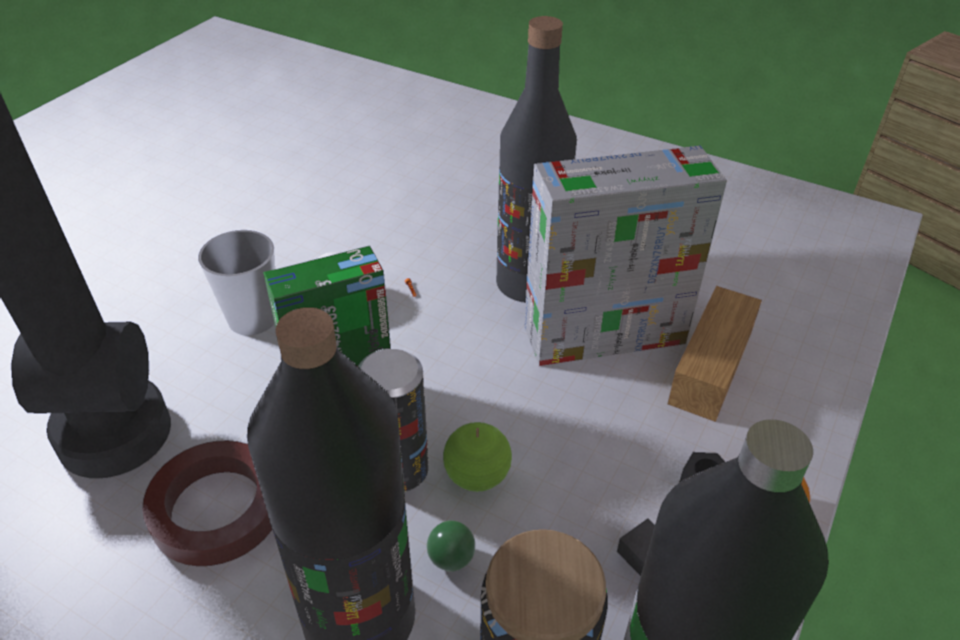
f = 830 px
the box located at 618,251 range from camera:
0.759 metres.
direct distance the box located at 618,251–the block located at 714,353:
0.141 metres.
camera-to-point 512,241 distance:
0.864 metres.
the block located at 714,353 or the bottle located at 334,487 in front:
The bottle.
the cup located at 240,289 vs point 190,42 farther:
Point 190,42.
